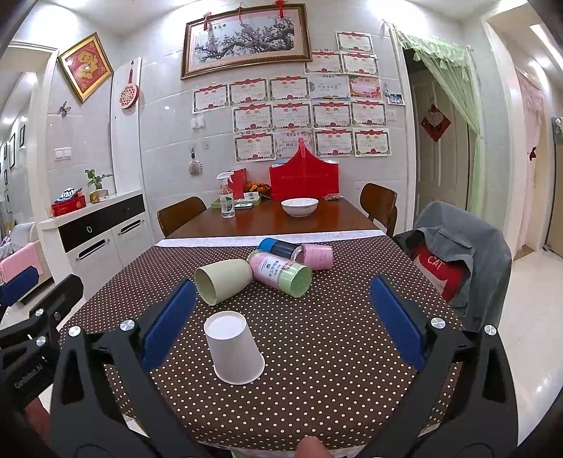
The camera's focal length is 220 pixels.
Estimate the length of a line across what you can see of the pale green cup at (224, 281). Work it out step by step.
True size ~ 7.4 cm
Edges: (217, 261), (231, 297)
Size in the image = sqrt((231 - 217)**2 + (297 - 261)**2) = 39 px
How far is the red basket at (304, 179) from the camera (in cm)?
132.0
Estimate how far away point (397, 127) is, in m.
1.33
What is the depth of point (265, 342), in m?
0.30
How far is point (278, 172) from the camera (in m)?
1.28
